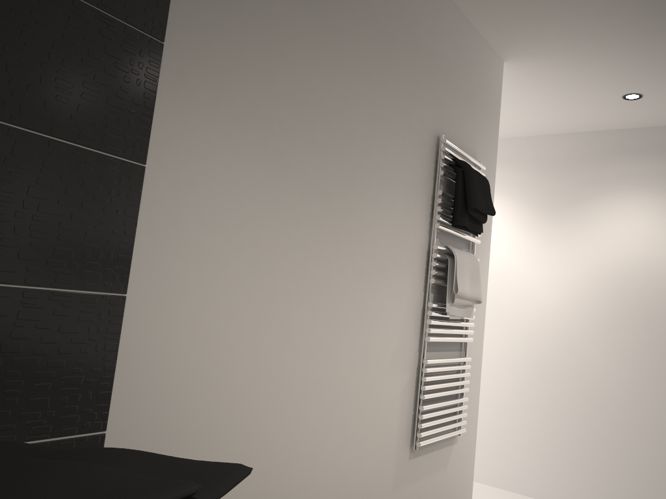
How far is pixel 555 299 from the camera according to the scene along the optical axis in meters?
4.00

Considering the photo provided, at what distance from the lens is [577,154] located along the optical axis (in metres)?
4.07

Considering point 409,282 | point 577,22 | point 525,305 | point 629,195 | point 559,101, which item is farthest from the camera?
point 525,305

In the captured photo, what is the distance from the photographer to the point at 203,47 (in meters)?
1.38

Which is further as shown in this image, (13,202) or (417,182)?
(417,182)

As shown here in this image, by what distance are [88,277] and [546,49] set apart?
101 inches

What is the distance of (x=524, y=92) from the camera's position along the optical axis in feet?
11.4

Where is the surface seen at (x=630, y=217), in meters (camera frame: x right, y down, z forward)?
(1.97, -0.09, 3.81)

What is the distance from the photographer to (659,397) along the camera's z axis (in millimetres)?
3555

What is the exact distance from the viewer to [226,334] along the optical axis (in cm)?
145

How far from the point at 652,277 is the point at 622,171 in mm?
732

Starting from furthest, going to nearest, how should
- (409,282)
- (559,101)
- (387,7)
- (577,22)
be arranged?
1. (559,101)
2. (577,22)
3. (409,282)
4. (387,7)

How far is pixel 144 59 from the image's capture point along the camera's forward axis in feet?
4.06

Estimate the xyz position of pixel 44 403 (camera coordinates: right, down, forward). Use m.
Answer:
(-0.54, 0.32, 1.07)

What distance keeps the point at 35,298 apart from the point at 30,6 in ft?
1.73

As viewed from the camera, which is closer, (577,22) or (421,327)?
(421,327)

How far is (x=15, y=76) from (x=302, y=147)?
2.69 ft

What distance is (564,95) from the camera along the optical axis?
347 centimetres

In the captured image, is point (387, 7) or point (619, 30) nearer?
point (387, 7)

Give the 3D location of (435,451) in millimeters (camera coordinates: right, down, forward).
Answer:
(440, 951, 2475)

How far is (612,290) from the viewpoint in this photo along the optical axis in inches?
150

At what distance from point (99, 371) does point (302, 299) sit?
666 mm

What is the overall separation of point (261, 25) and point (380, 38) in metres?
0.63
